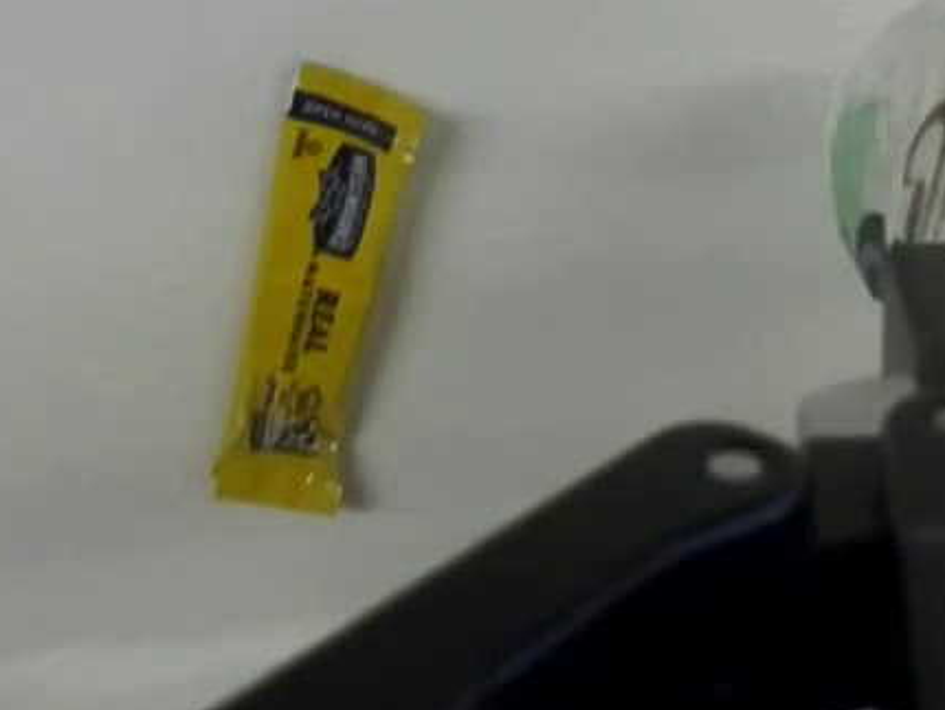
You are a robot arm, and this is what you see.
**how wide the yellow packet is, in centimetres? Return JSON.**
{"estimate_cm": 2.7}

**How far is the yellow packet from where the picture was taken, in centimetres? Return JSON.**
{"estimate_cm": 33.6}

